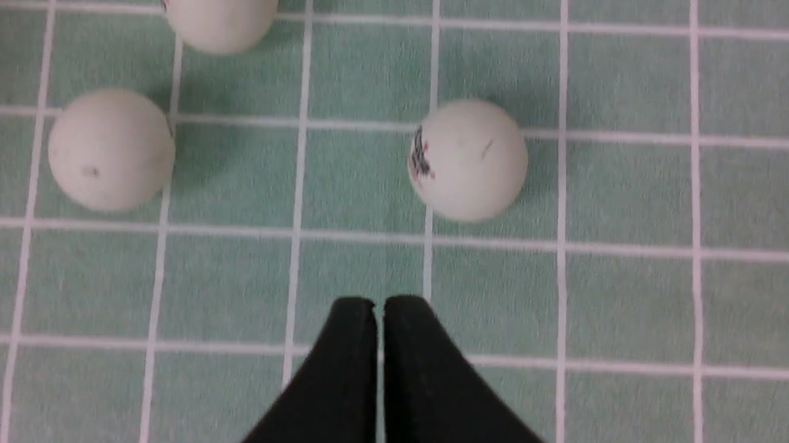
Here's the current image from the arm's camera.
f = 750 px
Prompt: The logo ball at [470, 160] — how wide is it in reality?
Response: About 4.0cm.

